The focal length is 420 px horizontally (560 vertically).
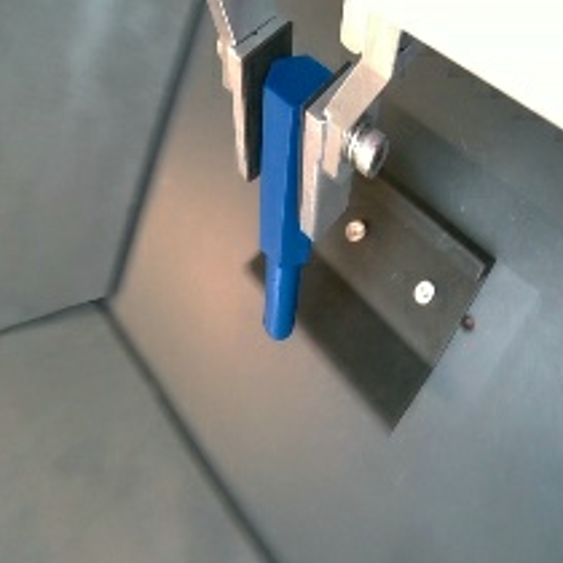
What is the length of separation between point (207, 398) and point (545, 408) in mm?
244

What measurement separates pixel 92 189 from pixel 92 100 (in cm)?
6.0

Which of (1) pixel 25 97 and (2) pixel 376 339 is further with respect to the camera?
(1) pixel 25 97

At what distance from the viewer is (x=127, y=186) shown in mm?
377

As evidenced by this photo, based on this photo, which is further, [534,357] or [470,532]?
[470,532]

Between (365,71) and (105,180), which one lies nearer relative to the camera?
(365,71)

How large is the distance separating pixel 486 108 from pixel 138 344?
0.33 meters

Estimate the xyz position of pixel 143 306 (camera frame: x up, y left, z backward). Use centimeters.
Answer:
(-1.8, 13.2, -39.6)

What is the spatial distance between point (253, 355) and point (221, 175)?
0.11 metres

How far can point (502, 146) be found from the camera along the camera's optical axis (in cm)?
23.0

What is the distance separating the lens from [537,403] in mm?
229

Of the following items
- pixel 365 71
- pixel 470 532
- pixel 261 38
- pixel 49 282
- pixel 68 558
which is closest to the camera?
pixel 365 71

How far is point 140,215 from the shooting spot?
39.1cm

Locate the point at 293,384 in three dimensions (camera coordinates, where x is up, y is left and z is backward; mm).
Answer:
(-57, -9, -311)

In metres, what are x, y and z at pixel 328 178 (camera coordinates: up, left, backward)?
(0.023, -0.014, -0.125)

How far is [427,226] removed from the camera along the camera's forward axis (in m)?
0.21

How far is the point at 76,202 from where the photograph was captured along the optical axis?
0.38 meters

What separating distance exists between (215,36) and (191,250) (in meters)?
0.13

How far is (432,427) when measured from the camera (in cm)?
25.9

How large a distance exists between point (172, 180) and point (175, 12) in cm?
10.4

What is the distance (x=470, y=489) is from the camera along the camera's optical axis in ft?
0.82

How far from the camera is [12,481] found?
351mm

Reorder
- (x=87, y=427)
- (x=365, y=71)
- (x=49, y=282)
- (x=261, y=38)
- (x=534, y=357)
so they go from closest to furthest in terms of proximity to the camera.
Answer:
(x=365, y=71) → (x=261, y=38) → (x=534, y=357) → (x=87, y=427) → (x=49, y=282)
